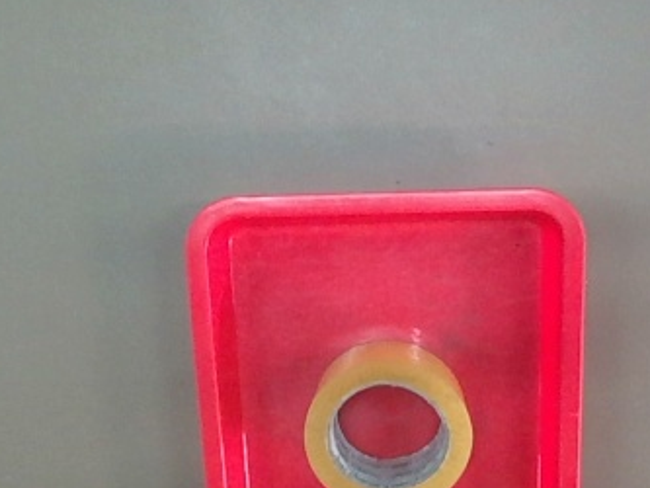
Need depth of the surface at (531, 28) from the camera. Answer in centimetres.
About 50.1 cm.
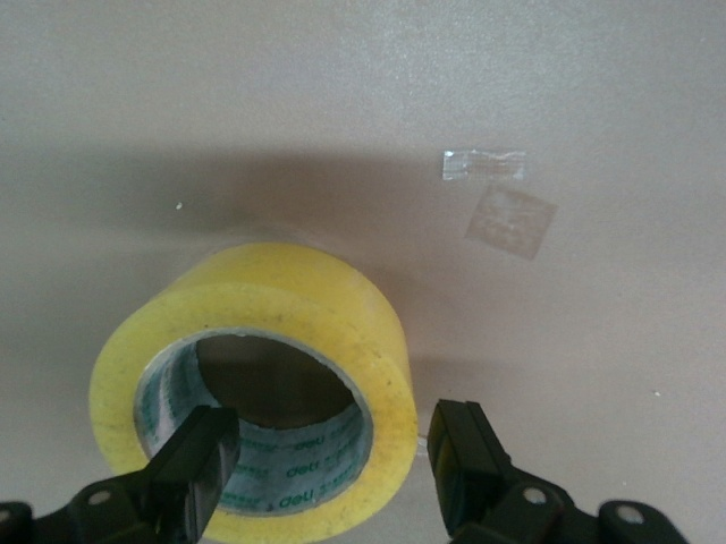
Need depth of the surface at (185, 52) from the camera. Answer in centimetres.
About 15.6 cm.
